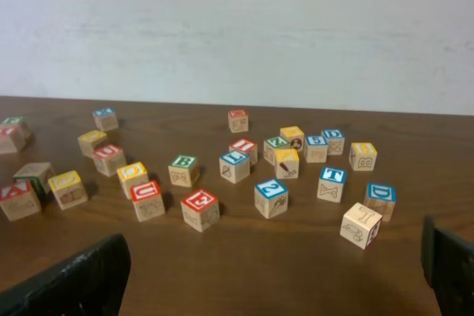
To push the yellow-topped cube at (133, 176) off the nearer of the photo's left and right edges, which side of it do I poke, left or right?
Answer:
right
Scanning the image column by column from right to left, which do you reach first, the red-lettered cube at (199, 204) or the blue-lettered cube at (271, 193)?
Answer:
the blue-lettered cube
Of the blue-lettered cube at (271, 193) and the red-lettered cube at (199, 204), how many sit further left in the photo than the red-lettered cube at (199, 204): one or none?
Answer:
none
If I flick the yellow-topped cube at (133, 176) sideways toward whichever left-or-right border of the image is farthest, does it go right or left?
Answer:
right
